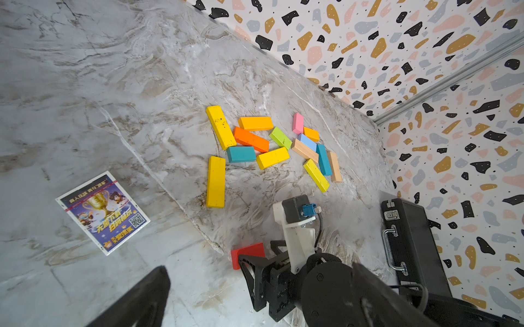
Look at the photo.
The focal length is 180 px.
[request] What is the Euclidean distance from the gripper fingertips to the printed card at (103, 212)? No need to be exact.
[reply] I estimate 10 in.
